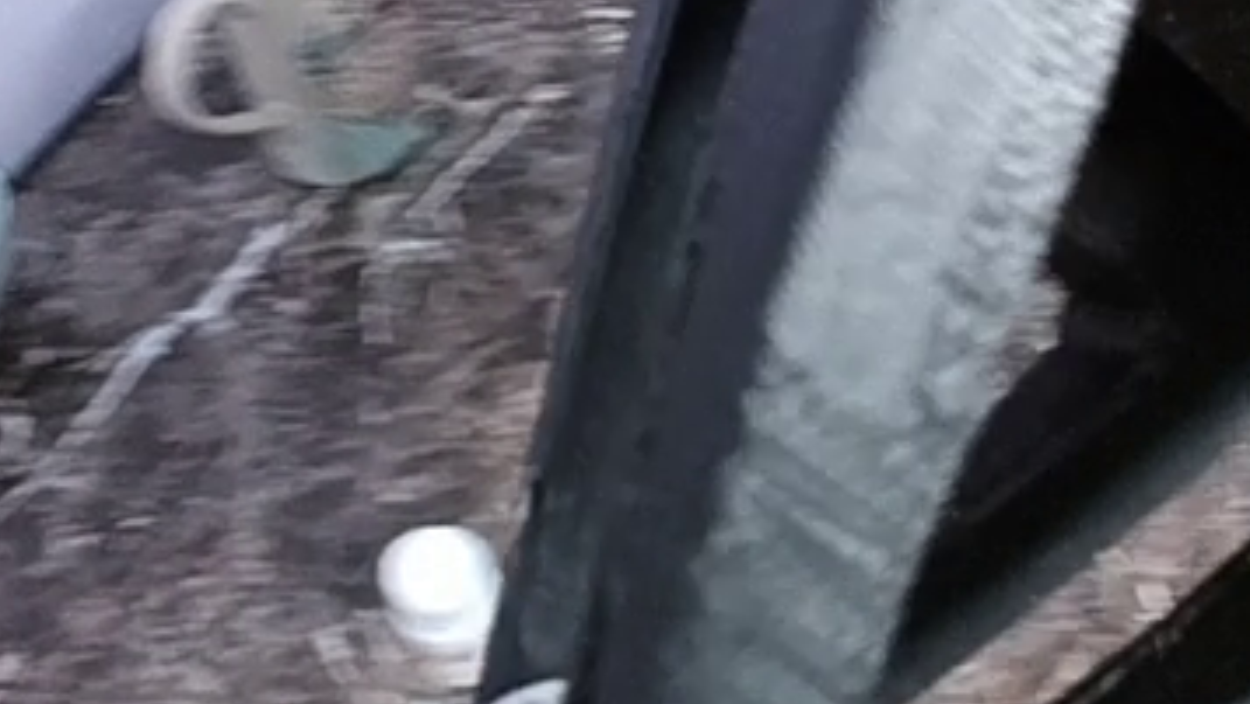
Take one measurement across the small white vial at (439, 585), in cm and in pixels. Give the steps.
True span ≈ 4.1 cm
Edge pixels: (439, 527), (439, 656)
Apparent span = 656 - 527 = 129 px
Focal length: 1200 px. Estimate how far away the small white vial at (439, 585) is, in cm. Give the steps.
Distance from the camera = focal length × true span / apparent span = 1200 × 4.1 / 129 = 38.1 cm
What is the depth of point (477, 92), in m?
0.553
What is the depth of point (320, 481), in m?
0.437
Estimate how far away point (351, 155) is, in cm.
50.7
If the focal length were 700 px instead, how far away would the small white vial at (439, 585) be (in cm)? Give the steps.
Distance from the camera = focal length × true span / apparent span = 700 × 4.1 / 129 = 22.2 cm
